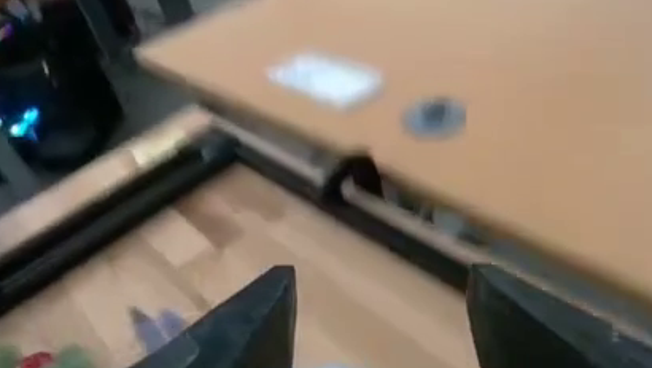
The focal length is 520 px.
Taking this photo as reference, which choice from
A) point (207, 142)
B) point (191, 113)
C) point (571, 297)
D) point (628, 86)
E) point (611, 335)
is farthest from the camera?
point (191, 113)

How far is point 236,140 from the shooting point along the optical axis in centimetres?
66.0

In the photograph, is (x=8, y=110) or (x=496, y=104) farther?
(x=8, y=110)

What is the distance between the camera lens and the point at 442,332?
38.5cm

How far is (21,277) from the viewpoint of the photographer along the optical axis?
0.54m

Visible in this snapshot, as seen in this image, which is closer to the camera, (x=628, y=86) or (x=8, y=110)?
(x=628, y=86)

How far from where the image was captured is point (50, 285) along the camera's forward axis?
548 millimetres

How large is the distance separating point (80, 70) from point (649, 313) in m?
2.52

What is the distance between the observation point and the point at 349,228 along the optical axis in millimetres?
498

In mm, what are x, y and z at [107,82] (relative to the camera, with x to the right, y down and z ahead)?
(-1058, -491, 2548)

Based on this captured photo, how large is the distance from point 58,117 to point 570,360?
104.43 inches

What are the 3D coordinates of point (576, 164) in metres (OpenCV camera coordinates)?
(0.238, -0.018, 0.486)

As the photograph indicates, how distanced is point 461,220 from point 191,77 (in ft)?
1.91

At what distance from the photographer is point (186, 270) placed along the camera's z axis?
51.3cm

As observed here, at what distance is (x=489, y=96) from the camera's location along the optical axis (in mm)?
617

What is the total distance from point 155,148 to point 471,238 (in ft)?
1.45

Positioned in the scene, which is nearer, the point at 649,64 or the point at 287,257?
the point at 287,257

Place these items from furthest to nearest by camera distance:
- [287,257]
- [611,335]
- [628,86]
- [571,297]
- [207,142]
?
1. [207,142]
2. [628,86]
3. [287,257]
4. [571,297]
5. [611,335]

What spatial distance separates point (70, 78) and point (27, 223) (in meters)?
1.93

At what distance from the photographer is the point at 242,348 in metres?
0.07

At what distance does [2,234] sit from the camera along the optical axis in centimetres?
64.6

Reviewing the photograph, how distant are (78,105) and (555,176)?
2320 millimetres

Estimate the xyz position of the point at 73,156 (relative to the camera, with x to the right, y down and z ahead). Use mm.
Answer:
(-1153, -122, 2393)
